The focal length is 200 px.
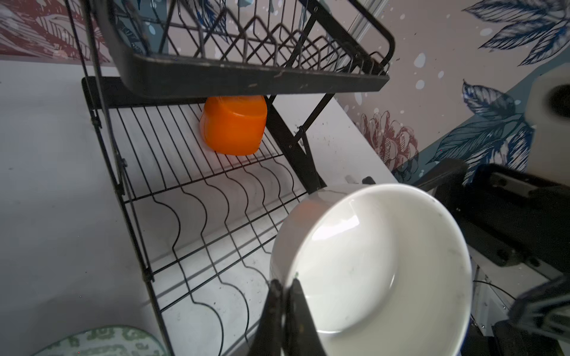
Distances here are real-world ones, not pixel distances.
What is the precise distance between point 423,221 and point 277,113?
1.078 feet

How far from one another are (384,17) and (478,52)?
0.271 m

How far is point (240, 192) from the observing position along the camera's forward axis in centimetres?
34.5

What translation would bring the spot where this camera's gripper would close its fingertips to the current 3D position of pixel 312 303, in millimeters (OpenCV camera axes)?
(19, 28, 36)

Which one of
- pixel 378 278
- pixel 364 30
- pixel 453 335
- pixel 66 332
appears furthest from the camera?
pixel 364 30

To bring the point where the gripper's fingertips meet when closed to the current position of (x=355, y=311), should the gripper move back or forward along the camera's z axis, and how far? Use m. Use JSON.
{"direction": "forward", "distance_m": 0.045}

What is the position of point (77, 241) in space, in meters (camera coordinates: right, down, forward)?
(-0.234, 0.072, 0.226)

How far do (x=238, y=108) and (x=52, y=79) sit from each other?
11.21 inches

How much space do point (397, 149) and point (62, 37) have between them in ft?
2.768

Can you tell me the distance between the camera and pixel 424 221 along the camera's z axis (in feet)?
0.385

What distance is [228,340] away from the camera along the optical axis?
0.239 meters

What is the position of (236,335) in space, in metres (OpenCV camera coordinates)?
(-0.058, 0.185, 0.246)

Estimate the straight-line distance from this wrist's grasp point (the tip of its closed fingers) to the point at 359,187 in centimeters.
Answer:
5.8

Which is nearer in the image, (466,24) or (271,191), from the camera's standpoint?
(271,191)

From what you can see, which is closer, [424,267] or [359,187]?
[359,187]

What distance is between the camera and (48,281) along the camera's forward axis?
0.202 m

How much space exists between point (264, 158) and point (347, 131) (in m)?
0.361

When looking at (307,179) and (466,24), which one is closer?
(307,179)

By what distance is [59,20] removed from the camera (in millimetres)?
319

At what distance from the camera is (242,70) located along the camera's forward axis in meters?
0.106

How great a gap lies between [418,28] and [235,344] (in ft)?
2.597

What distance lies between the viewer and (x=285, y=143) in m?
0.405

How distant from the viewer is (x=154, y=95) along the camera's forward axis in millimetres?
90

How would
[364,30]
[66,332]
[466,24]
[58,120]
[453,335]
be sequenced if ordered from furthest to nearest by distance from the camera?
[364,30] > [466,24] > [58,120] > [66,332] > [453,335]

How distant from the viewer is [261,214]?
13.46 inches

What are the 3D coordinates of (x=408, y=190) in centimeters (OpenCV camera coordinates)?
(6.3, 0.8, 10.1)

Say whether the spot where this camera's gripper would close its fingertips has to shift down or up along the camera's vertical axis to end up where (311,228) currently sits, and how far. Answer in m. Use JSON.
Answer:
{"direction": "up", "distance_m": 0.029}
